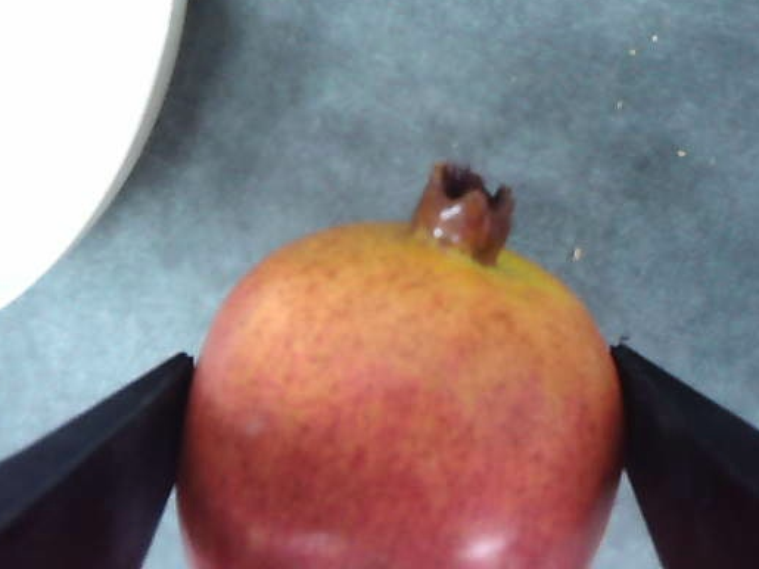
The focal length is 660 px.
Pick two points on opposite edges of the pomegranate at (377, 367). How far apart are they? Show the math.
Actual size ≈ 6.3 cm
Opposite edges: (198, 367), (613, 367)
Size in pixels = 613 − 198 = 415 px
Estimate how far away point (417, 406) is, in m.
0.087
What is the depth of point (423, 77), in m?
0.147
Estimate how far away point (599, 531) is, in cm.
9.6
